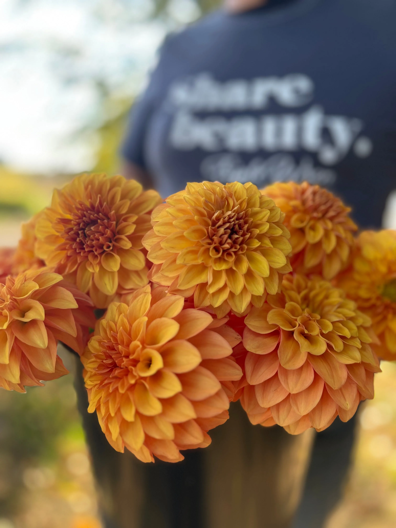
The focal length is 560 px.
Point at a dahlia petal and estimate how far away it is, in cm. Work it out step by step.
Position in the image: (322, 410)
Opposite edges: (315, 428), (329, 394)
Apparent span = √((329 − 315)² + (428 − 394)²) = 37 px
Physical span ≈ 2.2 cm
Distance from the camera = focal length × physical span ÷ apparent span = 560 × 2.2 ÷ 37 = 33.3 cm
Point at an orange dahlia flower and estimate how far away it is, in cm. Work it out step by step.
Position in the image: (159, 375)
Opposite edges: (159, 457), (160, 288)
Apparent span = √((160 − 159)² + (457 − 288)²) = 169 px
Physical span ≈ 9.5 cm
Distance from the camera = focal length × physical span ÷ apparent span = 560 × 9.5 ÷ 169 = 31.5 cm
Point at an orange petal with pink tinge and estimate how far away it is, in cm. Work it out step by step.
Position in the image: (308, 396)
Opposite edges: (295, 410), (322, 379)
Apparent span = √((322 − 295)² + (410 − 379)²) = 41 px
Physical span ≈ 2.4 cm
Distance from the camera = focal length × physical span ÷ apparent span = 560 × 2.4 ÷ 41 = 32.8 cm
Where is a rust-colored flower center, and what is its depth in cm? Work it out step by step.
Position in the image: (90, 228)
Opposite edges: (69, 253), (108, 207)
Apparent span = √((108 − 69)² + (253 − 207)²) = 60 px
Physical span ≈ 3.9 cm
Distance from the camera = focal length × physical span ÷ apparent span = 560 × 3.9 ÷ 60 = 36.4 cm
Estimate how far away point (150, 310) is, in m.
0.321
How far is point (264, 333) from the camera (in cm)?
33.0
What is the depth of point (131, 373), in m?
0.314
